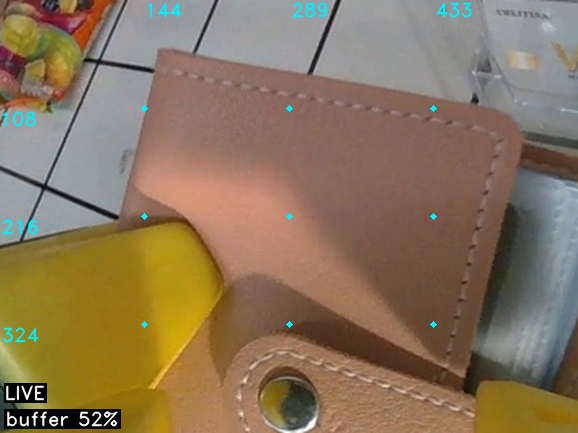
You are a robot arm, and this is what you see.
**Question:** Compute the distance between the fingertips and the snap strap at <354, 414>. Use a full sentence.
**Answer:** The gap from the gripper tips to the snap strap at <354, 414> is around 7 mm.

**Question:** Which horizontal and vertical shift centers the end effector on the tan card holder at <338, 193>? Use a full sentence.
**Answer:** To aim the arm at the tan card holder at <338, 193>, jog it 3 mm to the right and 25 mm up.

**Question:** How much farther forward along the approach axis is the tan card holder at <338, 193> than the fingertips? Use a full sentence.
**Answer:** Depth-wise, along the approach, the tan card holder at <338, 193> lies in front of the fingers by 23 mm.

